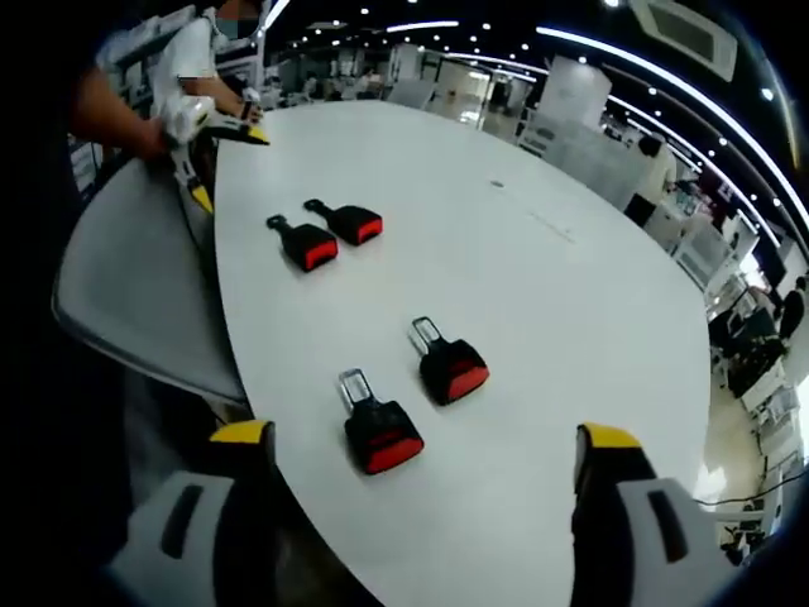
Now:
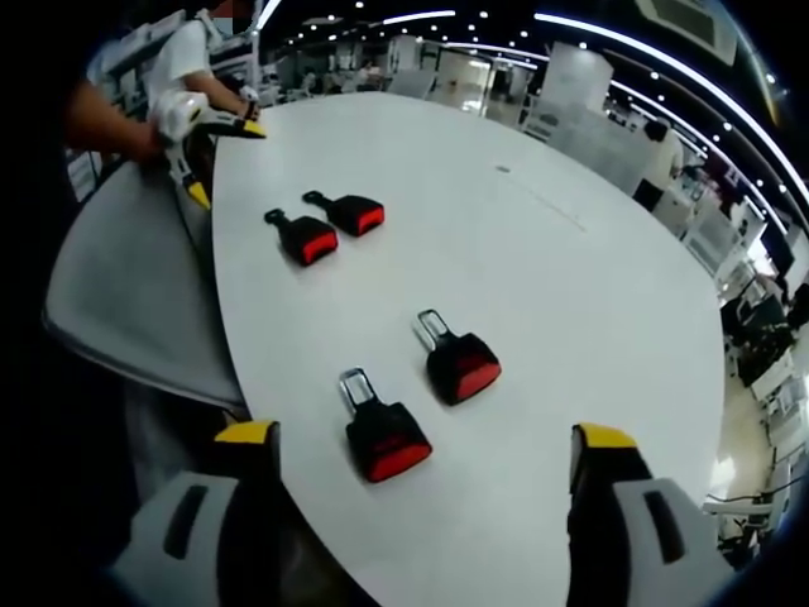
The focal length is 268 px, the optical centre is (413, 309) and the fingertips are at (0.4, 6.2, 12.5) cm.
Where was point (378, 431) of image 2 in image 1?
[375, 427]
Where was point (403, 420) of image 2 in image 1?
[398, 417]
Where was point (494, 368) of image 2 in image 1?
[483, 372]
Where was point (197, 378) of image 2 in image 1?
[201, 374]
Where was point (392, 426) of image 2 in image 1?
[387, 423]
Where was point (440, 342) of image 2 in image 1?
[433, 347]
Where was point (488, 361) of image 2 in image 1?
[477, 365]
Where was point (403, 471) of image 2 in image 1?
[398, 464]
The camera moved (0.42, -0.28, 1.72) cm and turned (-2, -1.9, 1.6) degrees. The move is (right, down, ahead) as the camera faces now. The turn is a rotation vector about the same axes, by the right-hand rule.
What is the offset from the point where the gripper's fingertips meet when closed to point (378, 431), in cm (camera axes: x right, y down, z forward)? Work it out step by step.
Match in image 1: (375, 427)
Lens distortion: small
Corrected for the turn = (375, 427) rotated by (2, 1.9, -1.6) degrees = (388, 416)
Disparity in y = 416 − 431 = -15 px
Pixels from centre = 416 − 309 = 107 px
Depth = (focal length × move down − pixels from centre × move ahead) ÷ disparity = (268 × (-0.28) − 107 × 1.72) ÷ (-15) = (-75.04 − 184.04) ÷ (-15) = -259.08 ÷ (-15) = 17.3 cm
Right of the camera ≈ -2.5 cm
Down from the camera ≈ 8.6 cm
From the fingertips = (right, down, depth) − fingertips = (-2.5, 8.6, 17.3) − (0.4, 6.2, 12.5) = (-2.9, 2.4, 4.8) cm
Between the fingers? no
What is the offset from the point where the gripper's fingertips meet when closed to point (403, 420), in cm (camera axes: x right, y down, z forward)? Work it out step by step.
Match in image 1: (398, 417)
Lens distortion: small
Corrected for the turn = (398, 417) rotated by (2, 1.9, -1.6) degrees = (410, 406)
Disparity in y = 406 − 420 = -14 px
Pixels from centre = 406 − 309 = 97 px
Depth = (focal length × move down − pixels from centre × move ahead) ÷ disparity = (268 × (-0.28) − 97 × 1.72) ÷ (-14) = (-75.04 − 166.84) ÷ (-14) = -241.88 ÷ (-14) = 17.3 cm
Right of the camera ≈ -0.7 cm
Down from the camera ≈ 7.6 cm
From the fingertips = (right, down, depth) − fingertips = (-0.7, 7.6, 17.3) − (0.4, 6.2, 12.5) = (-1.1, 1.4, 4.8) cm
Between the fingers? no
